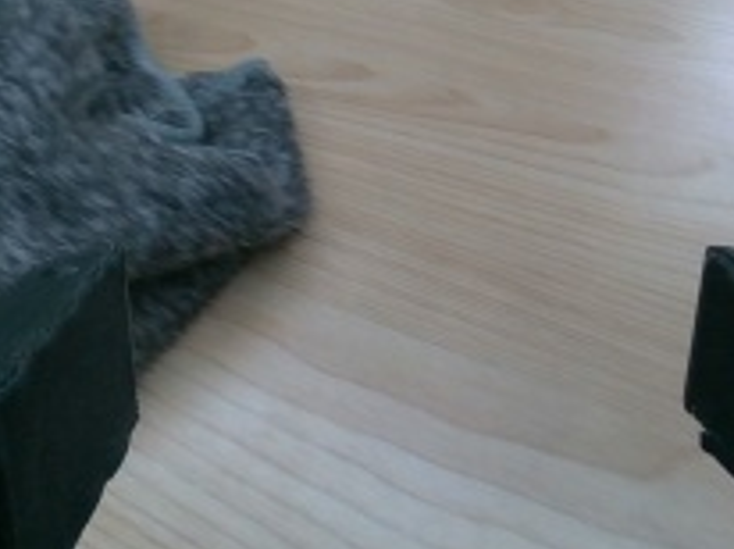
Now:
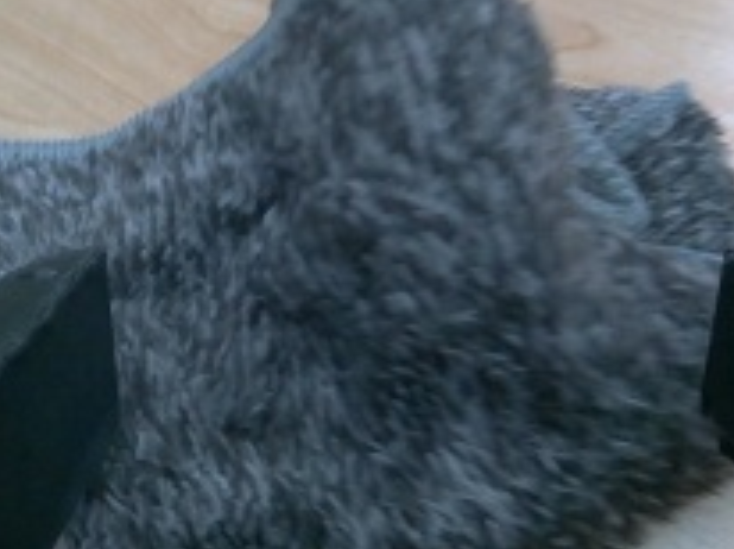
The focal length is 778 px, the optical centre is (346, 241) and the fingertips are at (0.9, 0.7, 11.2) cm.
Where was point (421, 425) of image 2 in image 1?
out of view
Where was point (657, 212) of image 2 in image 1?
[221, 134]
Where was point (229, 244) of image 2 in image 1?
out of view
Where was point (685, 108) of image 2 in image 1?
[254, 74]
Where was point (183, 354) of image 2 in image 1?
out of view
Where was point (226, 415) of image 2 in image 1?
out of view
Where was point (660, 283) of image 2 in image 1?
[157, 154]
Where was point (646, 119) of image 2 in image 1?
[230, 82]
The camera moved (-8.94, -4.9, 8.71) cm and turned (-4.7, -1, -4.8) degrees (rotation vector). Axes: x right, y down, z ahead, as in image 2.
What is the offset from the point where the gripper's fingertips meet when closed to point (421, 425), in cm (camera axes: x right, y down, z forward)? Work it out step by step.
Same point in image 1: out of view, so can't triangulate
Estimated depth: about 10.4 cm
Right of the camera = (x - centre x) * depth / focal length = (421 - 346) * 10.4 / 778 = 1.0 cm
Down from the camera = (y - centre y) * depth / focal length = (425 - 241) * 10.4 / 778 = 2.5 cm
Offset = (right, down, depth) - fingertips = (1.0, 2.5, 10.4) - (0.9, 0.7, 11.2) = (0.1, 1.8, -0.8) cm
Between the fingers? maybe
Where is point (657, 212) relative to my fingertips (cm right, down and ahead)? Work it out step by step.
Same point in image 1: (221, 134)
Lens distortion: small
Without the rotation = (221, 134) rotated by (4.7, 1, 4.8) degrees = (245, 59)
Disparity in x = 245 - 657 = -412 px
Pixels from centre = 245 - 346 = -101 px
Depth = (focal length * move right - pixels from centre * move ahead) / disparity = (778 * (-8.94) - (-101) * 8.71) / (-412) = (-6955.32 - (-879.71)) / (-412) = -6075.61 / (-412) = 14.7 cm
Right of the camera = (x - centre x) * depth / focal length = (657 - 346) * 14.7 / 778 = 5.9 cm
Down from the camera = (y - centre y) * depth / focal length = (212 - 241) * 14.7 / 778 = -0.5 cm
Offset = (right, down, depth) - fingertips = (5.9, -0.5, 14.7) - (0.9, 0.7, 11.2) = (5.0, -1.2, 3.5) cm
Between the fingers? no
